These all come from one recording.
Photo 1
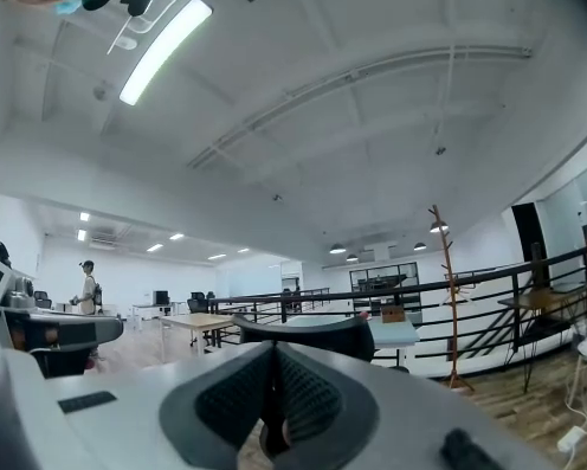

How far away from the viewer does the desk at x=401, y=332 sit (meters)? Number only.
1.10

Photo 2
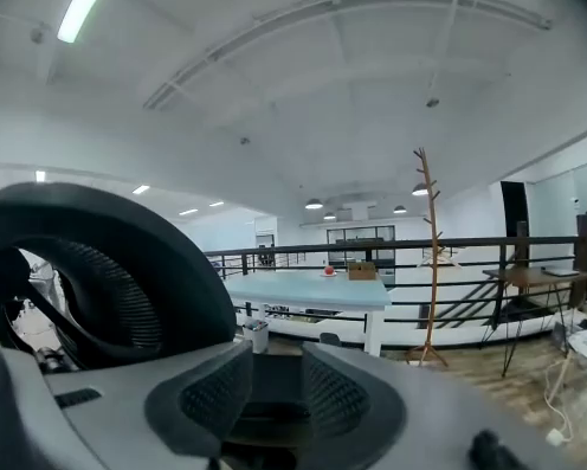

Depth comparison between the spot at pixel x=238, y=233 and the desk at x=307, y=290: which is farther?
spot at pixel x=238, y=233

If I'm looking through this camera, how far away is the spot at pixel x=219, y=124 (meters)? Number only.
3.39

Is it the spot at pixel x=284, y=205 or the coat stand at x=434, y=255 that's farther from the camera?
spot at pixel x=284, y=205

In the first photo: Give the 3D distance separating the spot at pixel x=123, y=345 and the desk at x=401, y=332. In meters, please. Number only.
5.31

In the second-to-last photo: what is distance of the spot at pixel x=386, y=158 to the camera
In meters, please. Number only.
3.87

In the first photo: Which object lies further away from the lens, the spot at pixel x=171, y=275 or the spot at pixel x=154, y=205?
spot at pixel x=171, y=275

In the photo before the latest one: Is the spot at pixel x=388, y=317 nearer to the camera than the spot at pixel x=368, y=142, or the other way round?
spot at pixel x=388, y=317

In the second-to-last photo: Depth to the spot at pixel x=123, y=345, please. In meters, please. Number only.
2.62

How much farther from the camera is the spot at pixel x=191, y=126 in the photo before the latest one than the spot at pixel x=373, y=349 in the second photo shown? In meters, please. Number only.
1.52

